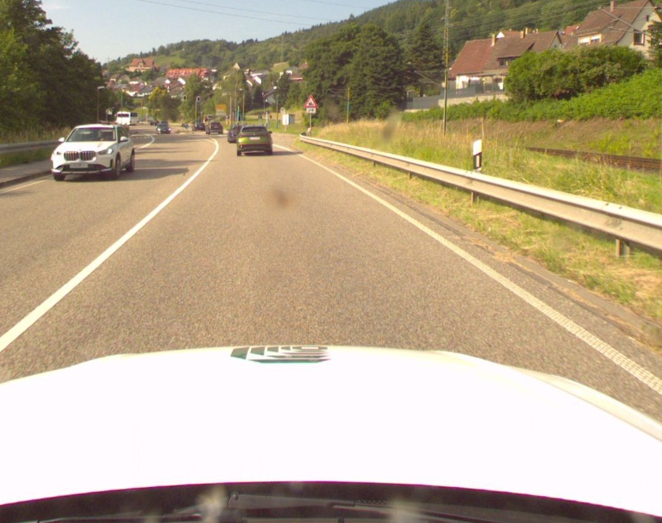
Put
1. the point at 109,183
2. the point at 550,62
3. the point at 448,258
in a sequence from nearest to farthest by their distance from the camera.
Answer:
1. the point at 448,258
2. the point at 109,183
3. the point at 550,62

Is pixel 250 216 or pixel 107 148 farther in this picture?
pixel 107 148

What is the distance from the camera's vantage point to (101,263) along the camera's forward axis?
6517 millimetres

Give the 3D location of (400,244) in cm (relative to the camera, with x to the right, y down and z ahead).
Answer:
(81, -23, 754)

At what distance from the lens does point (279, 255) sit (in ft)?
22.9

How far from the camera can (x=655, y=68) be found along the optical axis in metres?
44.1

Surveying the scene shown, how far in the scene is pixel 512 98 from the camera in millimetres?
64035

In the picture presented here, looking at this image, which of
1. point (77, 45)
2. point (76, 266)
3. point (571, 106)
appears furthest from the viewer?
point (77, 45)

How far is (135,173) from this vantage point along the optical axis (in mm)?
18664

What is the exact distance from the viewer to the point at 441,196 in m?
10.8

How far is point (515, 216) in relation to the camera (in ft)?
27.4

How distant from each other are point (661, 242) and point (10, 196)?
12615 mm

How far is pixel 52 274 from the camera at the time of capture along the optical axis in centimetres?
603

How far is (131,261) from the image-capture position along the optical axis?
21.9ft

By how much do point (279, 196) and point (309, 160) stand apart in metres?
11.3

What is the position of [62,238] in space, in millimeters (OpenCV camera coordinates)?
(-3714, -283, 7986)

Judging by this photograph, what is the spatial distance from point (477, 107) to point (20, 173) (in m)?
58.3

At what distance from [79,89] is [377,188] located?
185ft

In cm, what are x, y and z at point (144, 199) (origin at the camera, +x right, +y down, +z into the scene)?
(-393, -125, 1212)

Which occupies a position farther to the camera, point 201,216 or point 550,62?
point 550,62

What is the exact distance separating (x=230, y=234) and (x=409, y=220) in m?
2.84

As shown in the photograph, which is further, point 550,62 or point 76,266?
point 550,62

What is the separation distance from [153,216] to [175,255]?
10.2 feet
